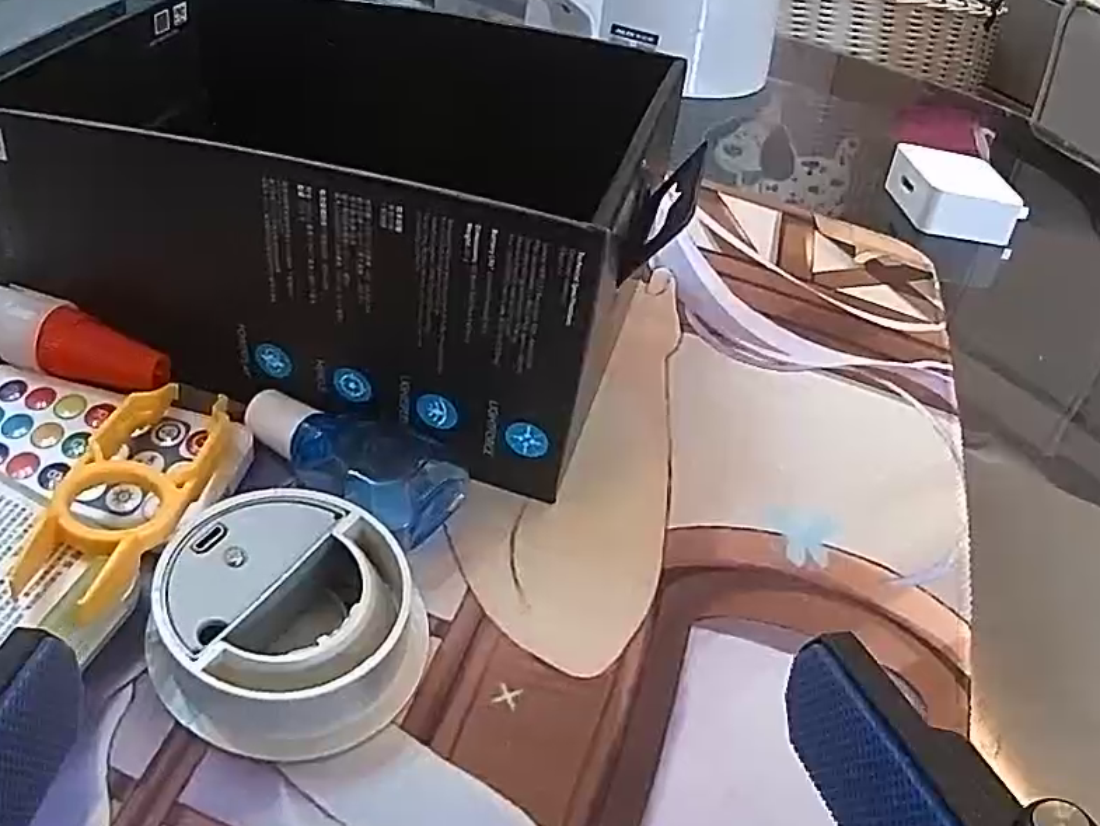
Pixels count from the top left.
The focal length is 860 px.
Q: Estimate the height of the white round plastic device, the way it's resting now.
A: approx. 1.8 centimeters
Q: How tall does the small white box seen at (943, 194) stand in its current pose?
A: approx. 2.2 centimeters
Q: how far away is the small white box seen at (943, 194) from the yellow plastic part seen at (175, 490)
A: approx. 32.4 centimeters
